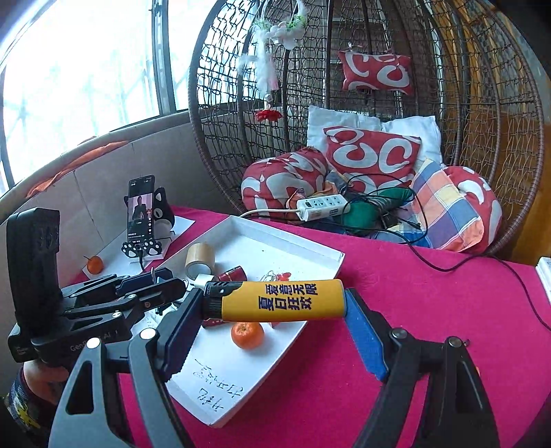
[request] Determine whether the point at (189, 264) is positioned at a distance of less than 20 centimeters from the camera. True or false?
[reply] false
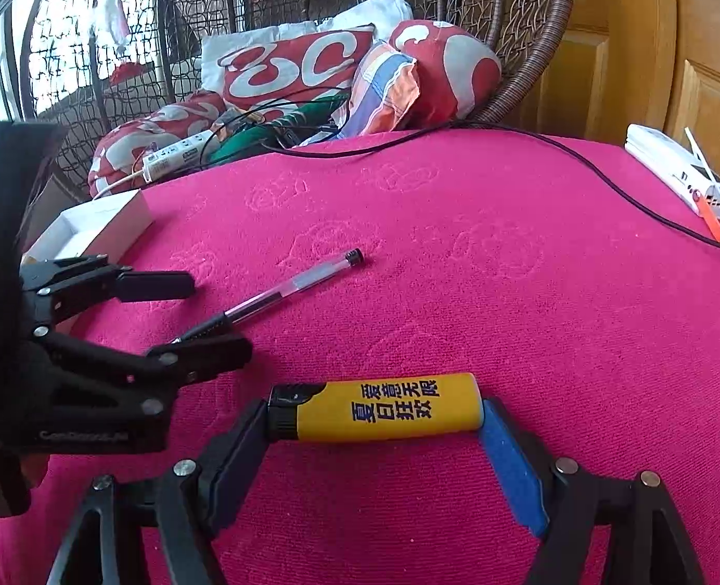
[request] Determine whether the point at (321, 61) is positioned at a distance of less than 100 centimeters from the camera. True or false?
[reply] true
